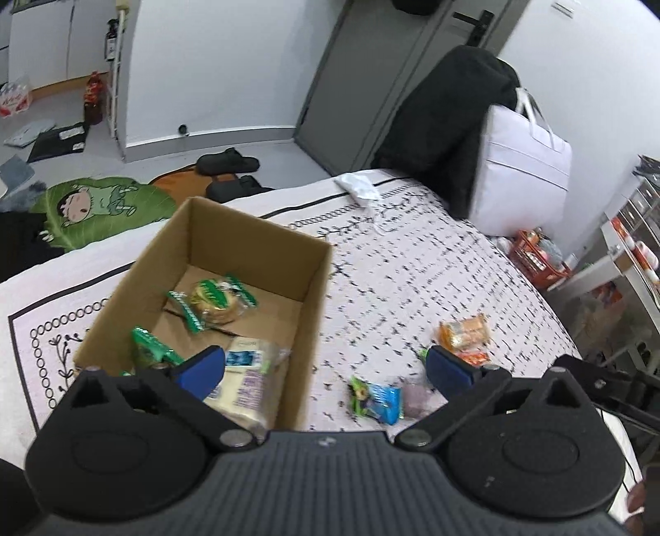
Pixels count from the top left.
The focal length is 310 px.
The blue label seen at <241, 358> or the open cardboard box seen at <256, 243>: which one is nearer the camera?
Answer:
The nearer one is the blue label.
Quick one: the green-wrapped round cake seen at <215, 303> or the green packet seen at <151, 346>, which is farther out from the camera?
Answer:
Probably the green-wrapped round cake.
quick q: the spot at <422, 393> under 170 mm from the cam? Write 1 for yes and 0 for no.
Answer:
0
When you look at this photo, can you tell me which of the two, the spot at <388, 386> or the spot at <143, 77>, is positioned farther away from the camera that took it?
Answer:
I'd go with the spot at <143, 77>.
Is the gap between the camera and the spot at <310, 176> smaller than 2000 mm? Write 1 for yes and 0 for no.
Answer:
1
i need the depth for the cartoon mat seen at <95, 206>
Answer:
I'd say 829 mm.
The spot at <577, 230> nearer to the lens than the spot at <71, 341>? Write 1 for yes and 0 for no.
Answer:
0
